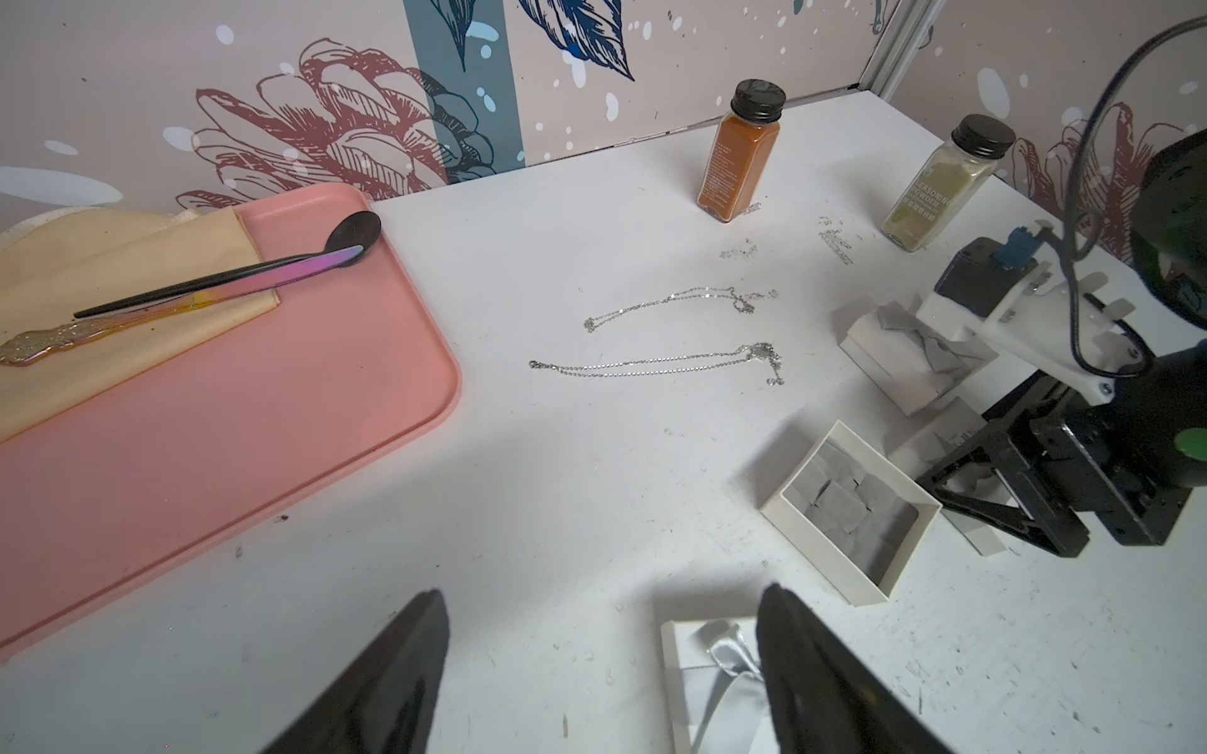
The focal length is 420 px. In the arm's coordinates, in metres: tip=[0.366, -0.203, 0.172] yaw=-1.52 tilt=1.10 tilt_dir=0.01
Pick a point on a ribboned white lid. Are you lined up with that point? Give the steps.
Ribboned white lid: pixel (711, 673)
Spot straight below the gripper: (574, 661)
Error right in the image ≈ 0.061 m
Error up in the image ≈ -0.006 m
Image right, in the arm's axes = (cos(yaw), sin(yaw)) = (cos(-1.52), sin(-1.52)) = (0.051, -0.999)
Image up, in the arm's axes = (-sin(yaw), cos(yaw)) = (0.999, 0.051)
Move = error right × image right + error up × image up = 0.061 × (0.051, -0.999) + (-0.006) × (0.999, 0.051) = (-0.003, -0.061) m
Goal = tip + move = (0.366, -0.203) + (-0.003, -0.061) = (0.363, -0.264) m
Length of the move = √((-0.003)² + (-0.061)²) = 0.061 m
Lined up (within 0.02 m)? 0.061 ≥ 0.02, so no
